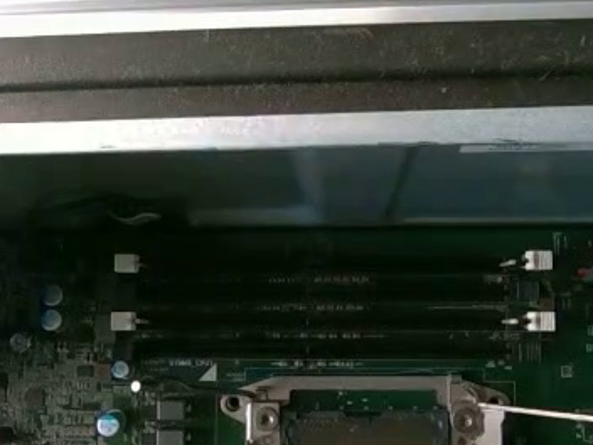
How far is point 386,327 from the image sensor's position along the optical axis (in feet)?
0.787

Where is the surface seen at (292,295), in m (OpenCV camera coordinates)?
(-0.002, 0.027, 0.245)

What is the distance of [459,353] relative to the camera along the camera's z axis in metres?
0.236

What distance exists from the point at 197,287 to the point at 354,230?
0.061 m

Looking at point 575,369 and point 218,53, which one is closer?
point 218,53

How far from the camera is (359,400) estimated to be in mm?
238

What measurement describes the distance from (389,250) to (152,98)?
0.510ft

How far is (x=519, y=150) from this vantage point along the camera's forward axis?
0.149 meters

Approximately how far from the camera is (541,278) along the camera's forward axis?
0.736 ft

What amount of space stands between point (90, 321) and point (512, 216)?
159 mm

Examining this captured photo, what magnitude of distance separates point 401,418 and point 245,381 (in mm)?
58

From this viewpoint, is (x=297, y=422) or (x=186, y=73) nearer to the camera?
(x=186, y=73)

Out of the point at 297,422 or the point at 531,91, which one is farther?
the point at 297,422

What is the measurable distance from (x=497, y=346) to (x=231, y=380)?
0.316ft

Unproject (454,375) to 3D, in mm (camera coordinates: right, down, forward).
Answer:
(56, 54, 235)

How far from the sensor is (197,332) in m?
0.245

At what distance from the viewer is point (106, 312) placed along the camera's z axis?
24.8cm

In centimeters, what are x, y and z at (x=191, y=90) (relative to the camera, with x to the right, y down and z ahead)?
(-1.6, -2.0, 10.3)

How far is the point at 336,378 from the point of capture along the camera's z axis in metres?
0.239

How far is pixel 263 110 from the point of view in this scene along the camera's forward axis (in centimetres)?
10.2

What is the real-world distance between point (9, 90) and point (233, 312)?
0.151 m
